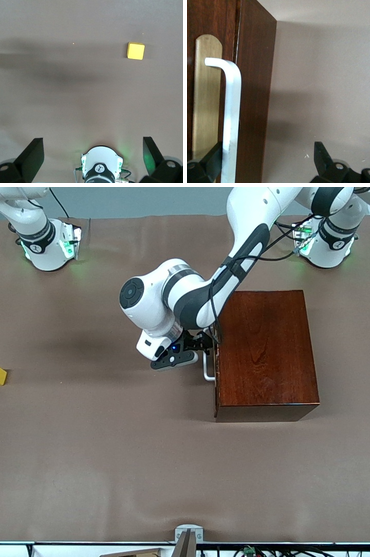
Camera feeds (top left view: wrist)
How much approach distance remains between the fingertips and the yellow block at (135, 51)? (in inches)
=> 16.1
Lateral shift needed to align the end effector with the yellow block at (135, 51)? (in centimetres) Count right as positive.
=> 11.7
